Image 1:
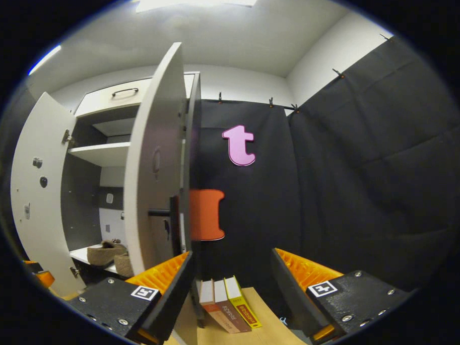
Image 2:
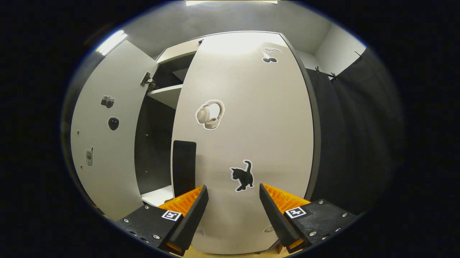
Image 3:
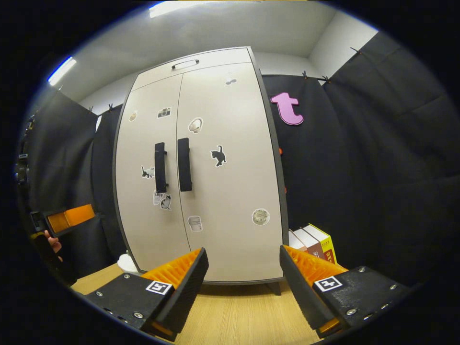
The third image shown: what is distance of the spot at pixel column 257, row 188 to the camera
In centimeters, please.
around 37.5 cm
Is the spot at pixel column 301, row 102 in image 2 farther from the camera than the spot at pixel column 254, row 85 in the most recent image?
no
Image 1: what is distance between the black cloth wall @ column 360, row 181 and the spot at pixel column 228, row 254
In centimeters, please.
around 77.7 cm
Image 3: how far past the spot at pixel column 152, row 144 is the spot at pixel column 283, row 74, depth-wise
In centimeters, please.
around 59.5 cm
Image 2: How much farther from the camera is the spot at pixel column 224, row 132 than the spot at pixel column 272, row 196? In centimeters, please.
around 6.9 cm
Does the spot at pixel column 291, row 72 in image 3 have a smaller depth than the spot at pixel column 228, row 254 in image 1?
no
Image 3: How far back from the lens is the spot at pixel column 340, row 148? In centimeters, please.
around 77.4 cm
